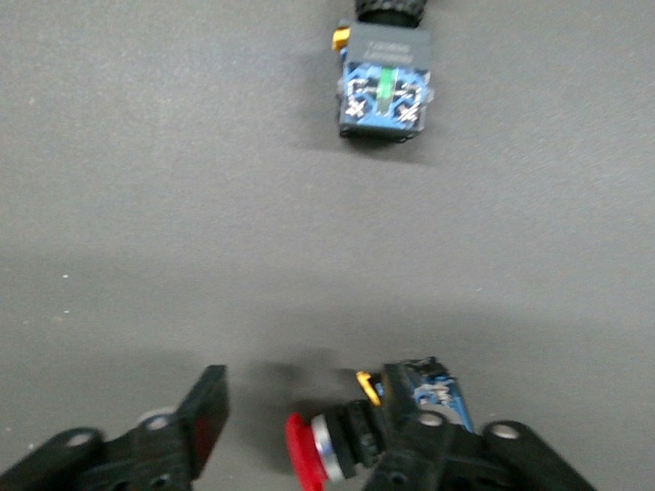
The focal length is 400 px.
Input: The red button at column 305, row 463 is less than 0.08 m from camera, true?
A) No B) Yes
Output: A
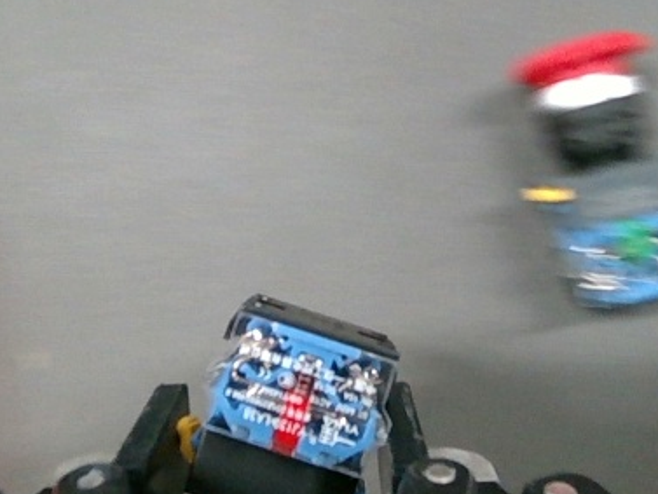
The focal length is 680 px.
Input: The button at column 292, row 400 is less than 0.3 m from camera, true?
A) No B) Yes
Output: B
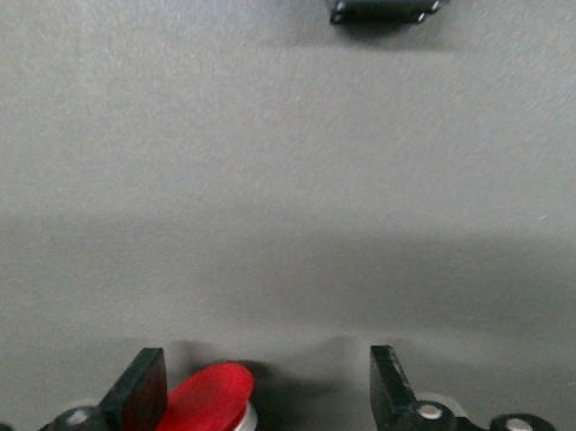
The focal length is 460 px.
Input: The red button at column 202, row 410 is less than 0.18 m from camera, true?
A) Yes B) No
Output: A
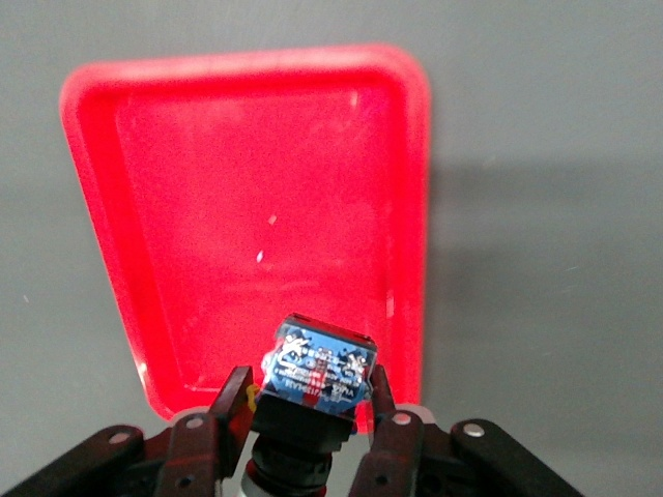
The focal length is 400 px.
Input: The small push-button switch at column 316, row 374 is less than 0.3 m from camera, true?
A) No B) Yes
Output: B
